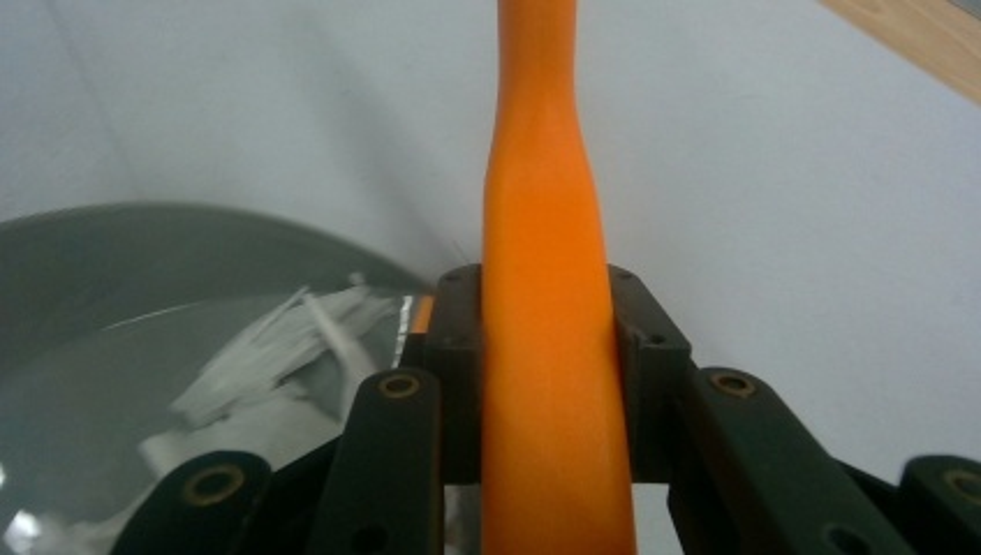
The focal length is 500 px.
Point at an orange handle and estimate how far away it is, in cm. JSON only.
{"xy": [556, 463], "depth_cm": 7.2}
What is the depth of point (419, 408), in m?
0.066
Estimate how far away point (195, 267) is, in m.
0.157
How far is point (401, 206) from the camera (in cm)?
17.4
